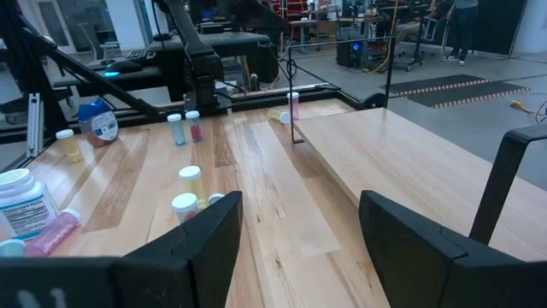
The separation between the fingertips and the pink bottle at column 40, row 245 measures 374 millimeters.
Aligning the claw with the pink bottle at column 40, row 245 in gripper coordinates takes 293 millimeters to the left and 158 millimeters down.
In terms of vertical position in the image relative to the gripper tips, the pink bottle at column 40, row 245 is further down.
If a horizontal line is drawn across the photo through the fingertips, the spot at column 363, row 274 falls below it.
